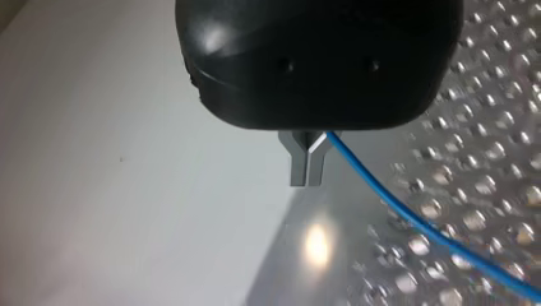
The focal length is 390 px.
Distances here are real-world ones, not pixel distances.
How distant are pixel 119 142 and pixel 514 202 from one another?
25.8 cm

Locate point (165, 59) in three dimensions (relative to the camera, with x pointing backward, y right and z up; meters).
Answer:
(-0.322, -0.091, 0.088)

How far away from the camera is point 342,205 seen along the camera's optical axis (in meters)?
0.212

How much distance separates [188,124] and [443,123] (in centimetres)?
16.8

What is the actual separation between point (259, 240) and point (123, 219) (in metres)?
0.100

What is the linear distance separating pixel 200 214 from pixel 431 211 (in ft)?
0.434

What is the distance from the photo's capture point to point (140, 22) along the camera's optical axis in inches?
14.17

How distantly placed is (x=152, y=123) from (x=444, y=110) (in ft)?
0.659

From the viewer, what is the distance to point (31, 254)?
0.272 m

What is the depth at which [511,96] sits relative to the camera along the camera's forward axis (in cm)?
21.0

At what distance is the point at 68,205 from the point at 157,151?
0.077 m

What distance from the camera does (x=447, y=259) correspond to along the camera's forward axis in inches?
7.20

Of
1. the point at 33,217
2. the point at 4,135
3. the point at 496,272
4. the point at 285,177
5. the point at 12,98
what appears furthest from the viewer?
the point at 12,98

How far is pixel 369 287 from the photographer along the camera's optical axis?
188 mm

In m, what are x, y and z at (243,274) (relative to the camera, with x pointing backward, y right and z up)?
(-0.212, -0.017, -0.060)

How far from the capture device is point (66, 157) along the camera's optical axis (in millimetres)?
306

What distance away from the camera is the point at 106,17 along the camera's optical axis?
384mm

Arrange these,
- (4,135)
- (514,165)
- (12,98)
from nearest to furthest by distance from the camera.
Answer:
(514,165)
(4,135)
(12,98)

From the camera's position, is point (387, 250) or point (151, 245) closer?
point (387, 250)

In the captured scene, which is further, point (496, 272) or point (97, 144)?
point (97, 144)

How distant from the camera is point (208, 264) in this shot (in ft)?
0.728

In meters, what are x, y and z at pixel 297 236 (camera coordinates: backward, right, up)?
(-0.212, 0.013, -0.039)

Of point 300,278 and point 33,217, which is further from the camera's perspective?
point 33,217
